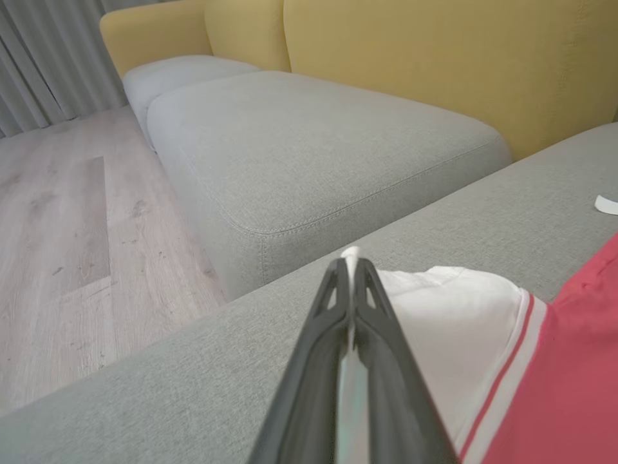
What is the distance between the camera and the spot at pixel x=243, y=120 in mm? Roughly is fine. Just the number.
711
What is the distance between the camera and the spot at pixel x=135, y=128 in mm? Roughly is fine. Just the number.
2237
What is the distance between the camera and the spot at pixel x=0, y=342 in mm? Roughly is fine. Just the number.
807
What is the distance between the camera and the spot at pixel x=421, y=396 in mm? Roughly is fine. Just the number.
57
